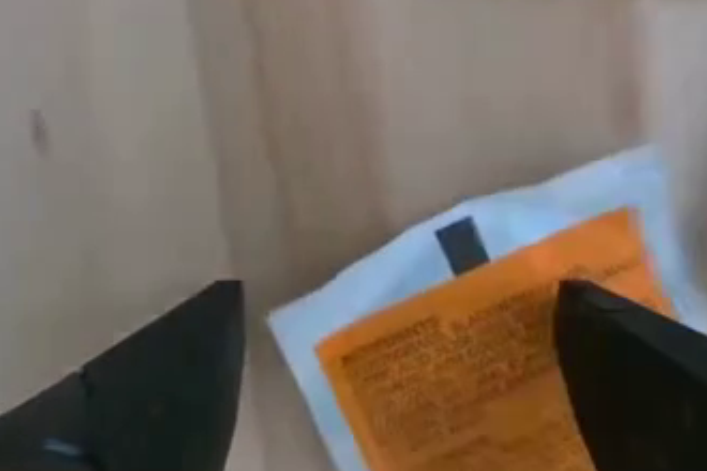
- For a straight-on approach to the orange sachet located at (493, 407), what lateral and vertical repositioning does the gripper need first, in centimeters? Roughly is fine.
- right by 1 cm and down by 1 cm
